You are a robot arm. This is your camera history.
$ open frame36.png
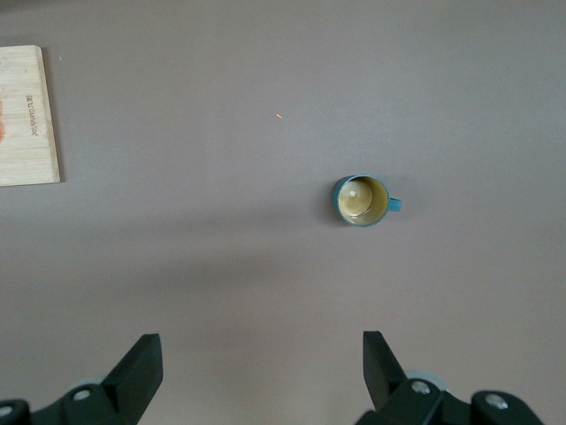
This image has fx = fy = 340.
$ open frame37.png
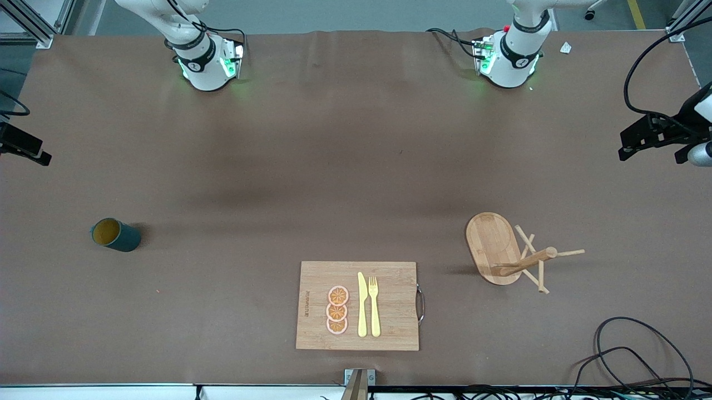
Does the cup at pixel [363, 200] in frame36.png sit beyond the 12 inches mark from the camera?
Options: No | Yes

Yes

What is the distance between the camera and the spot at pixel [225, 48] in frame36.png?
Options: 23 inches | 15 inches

23 inches

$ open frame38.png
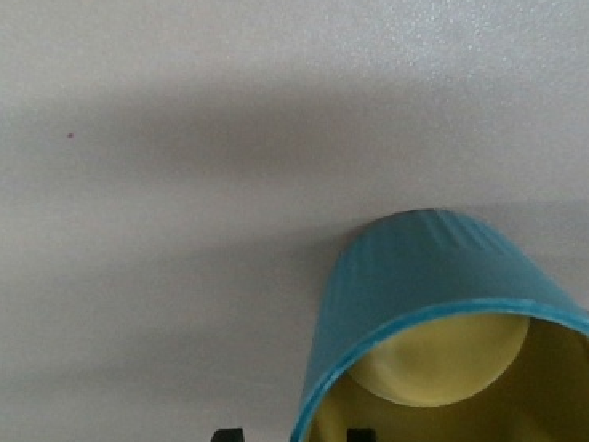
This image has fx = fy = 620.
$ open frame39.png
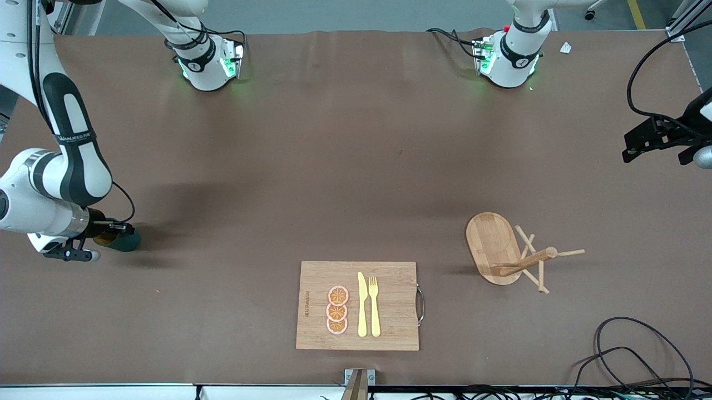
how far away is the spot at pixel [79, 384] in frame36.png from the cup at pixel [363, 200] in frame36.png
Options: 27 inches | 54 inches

27 inches

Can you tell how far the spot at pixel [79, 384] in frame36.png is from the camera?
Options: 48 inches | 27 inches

27 inches

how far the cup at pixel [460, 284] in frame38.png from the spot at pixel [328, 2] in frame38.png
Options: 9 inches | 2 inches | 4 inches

4 inches

